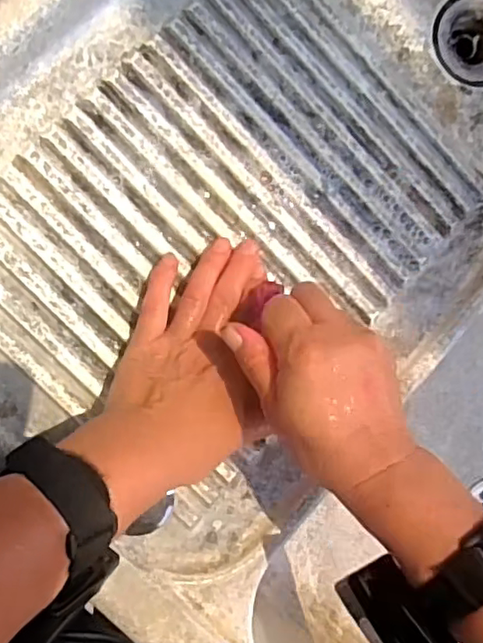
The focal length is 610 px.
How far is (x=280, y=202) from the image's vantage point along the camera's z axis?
1.387 feet

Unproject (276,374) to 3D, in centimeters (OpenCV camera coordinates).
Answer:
(1.8, 2.8, 32.7)

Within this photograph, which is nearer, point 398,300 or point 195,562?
point 195,562

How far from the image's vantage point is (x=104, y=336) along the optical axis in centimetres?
38.4

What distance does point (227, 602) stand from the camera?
0.387 metres

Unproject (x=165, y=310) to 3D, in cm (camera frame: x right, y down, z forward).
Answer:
(-4.8, -0.7, 37.6)

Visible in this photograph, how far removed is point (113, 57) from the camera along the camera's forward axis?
0.399 meters

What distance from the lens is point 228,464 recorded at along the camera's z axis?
0.400m

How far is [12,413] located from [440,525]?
24.8cm

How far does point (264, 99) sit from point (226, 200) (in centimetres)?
7.8

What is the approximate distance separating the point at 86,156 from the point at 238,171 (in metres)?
0.102

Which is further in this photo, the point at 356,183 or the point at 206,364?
the point at 356,183

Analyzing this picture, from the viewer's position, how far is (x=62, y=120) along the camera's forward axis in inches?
15.14

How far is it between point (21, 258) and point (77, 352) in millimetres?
68

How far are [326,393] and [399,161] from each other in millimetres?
217

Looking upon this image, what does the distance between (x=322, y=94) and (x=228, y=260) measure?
0.143 meters

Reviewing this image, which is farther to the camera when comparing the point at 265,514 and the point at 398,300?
the point at 398,300

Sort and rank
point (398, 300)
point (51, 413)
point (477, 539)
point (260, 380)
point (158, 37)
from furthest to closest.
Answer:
1. point (398, 300)
2. point (158, 37)
3. point (51, 413)
4. point (260, 380)
5. point (477, 539)

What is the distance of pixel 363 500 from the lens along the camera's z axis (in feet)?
1.021

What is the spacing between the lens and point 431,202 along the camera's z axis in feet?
1.509

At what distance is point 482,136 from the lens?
1.584 ft

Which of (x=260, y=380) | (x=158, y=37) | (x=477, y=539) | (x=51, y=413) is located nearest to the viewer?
(x=477, y=539)

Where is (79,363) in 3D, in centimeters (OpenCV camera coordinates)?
(-10.3, 2.7, 37.7)
